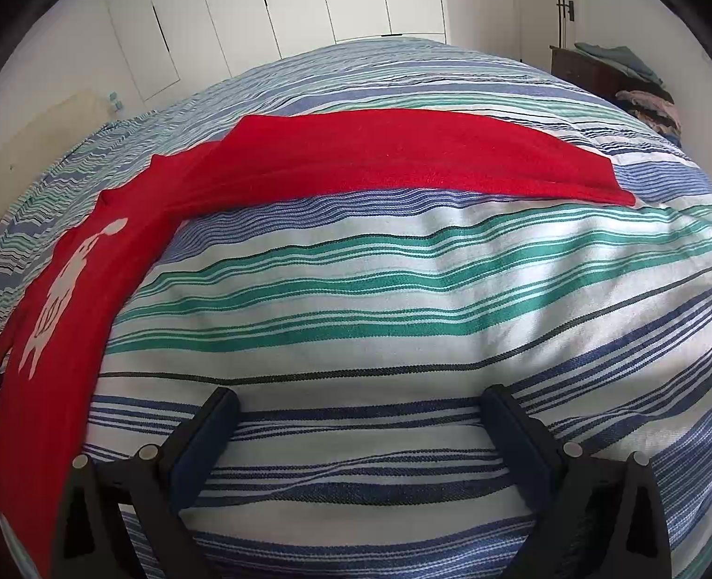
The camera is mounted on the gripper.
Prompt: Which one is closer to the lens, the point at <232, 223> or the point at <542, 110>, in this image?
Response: point at <232, 223>

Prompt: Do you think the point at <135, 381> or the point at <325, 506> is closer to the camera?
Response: point at <325, 506>

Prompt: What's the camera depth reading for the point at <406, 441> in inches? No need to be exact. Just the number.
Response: 3

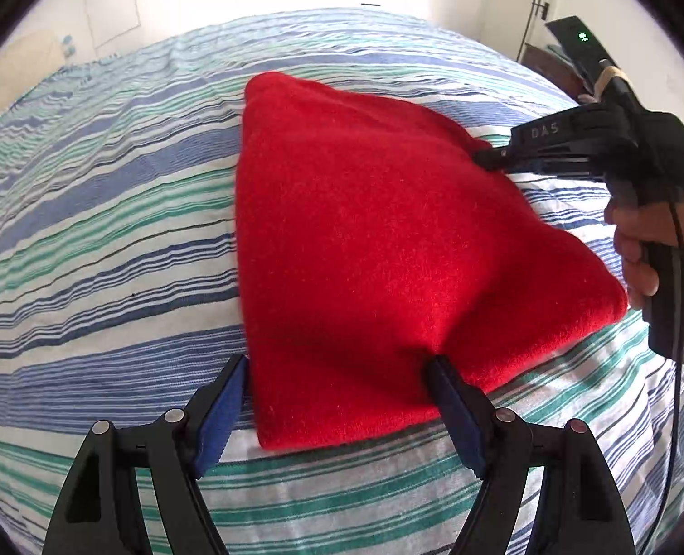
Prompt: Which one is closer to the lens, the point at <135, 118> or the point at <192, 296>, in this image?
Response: point at <192, 296>

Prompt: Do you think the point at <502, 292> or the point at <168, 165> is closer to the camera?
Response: point at <502, 292>

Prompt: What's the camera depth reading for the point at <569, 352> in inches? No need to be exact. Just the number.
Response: 5

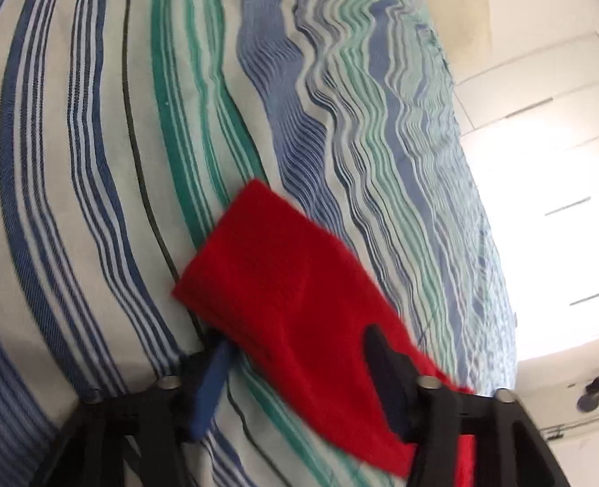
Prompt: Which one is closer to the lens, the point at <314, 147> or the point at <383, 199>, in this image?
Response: point at <314, 147>

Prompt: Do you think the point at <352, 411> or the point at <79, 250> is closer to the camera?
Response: point at <79, 250>

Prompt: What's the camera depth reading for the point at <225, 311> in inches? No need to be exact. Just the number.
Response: 4

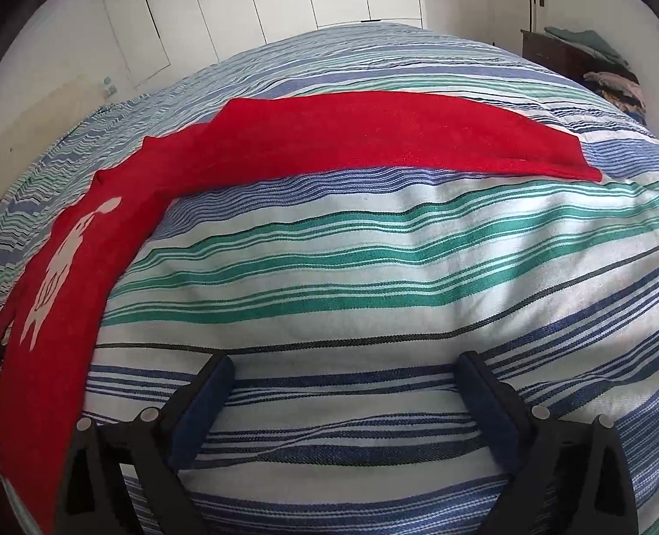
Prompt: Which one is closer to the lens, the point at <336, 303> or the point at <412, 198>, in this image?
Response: point at <336, 303>

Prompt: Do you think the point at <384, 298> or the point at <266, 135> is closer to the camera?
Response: point at <384, 298>

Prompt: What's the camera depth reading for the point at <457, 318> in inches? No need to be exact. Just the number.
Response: 4

